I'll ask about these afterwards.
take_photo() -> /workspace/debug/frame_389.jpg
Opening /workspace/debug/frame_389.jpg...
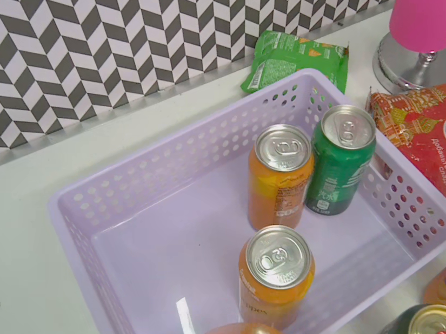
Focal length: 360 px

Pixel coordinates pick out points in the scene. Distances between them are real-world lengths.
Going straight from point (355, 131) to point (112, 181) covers ten inches.
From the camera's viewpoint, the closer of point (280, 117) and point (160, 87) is point (280, 117).
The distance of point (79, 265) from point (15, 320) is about five inches.
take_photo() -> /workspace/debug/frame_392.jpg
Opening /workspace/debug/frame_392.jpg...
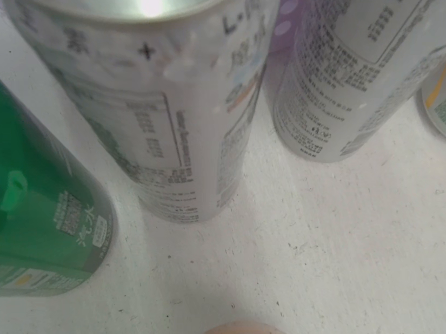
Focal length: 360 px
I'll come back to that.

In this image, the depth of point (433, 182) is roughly eight inches.
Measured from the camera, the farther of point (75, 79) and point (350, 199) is point (350, 199).
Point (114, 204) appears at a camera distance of eight inches.
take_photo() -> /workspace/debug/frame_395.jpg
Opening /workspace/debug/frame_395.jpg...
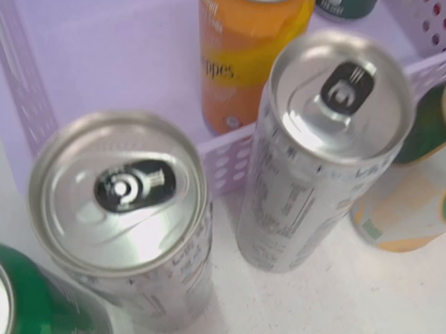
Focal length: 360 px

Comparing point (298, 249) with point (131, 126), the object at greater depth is point (298, 249).
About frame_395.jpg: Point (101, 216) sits four inches from the camera.
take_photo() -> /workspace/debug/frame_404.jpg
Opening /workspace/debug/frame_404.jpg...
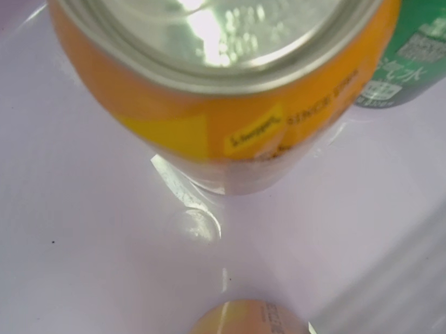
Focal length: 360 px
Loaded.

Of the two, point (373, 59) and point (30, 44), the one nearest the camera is point (373, 59).
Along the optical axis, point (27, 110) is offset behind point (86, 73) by four inches.
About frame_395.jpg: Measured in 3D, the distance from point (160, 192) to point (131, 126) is one inch.
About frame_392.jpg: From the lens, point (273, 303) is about seven inches away.
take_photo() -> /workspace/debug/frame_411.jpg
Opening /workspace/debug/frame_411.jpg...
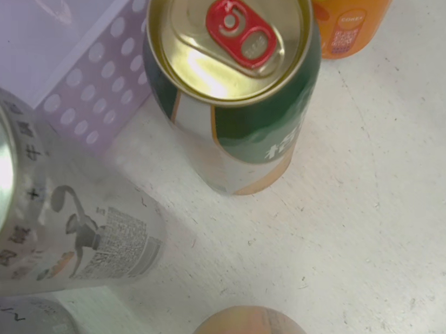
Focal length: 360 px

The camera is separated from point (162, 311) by nine inches.
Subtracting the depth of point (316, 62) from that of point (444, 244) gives three inches.
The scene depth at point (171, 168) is nine inches.
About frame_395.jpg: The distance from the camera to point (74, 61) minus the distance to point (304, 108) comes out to seven inches.
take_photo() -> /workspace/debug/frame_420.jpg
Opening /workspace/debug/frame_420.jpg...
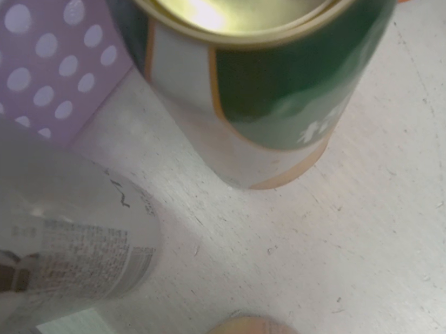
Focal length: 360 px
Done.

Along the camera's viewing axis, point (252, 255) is seven inches out.
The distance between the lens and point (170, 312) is seven inches.
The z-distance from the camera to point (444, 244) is seven inches.
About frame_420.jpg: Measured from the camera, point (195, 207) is seven inches away.
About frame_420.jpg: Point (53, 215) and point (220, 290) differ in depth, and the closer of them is point (53, 215).
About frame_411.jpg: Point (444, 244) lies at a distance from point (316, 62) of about six inches.
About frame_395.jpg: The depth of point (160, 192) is five inches.
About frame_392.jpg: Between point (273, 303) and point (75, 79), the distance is six inches.
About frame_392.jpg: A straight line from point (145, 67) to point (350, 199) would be seven inches long.
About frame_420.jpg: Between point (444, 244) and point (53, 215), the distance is seven inches.
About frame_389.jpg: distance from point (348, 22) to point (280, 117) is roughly eleven inches
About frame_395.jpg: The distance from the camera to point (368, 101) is six inches.
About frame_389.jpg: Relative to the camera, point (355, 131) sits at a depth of fifteen inches.
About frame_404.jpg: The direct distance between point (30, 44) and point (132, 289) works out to five inches.
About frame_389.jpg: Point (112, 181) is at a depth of sixteen inches.
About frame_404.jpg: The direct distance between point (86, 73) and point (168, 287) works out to five inches.
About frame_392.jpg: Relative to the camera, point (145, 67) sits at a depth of three inches.
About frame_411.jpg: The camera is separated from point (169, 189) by nine inches.
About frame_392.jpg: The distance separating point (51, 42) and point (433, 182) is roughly eight inches.
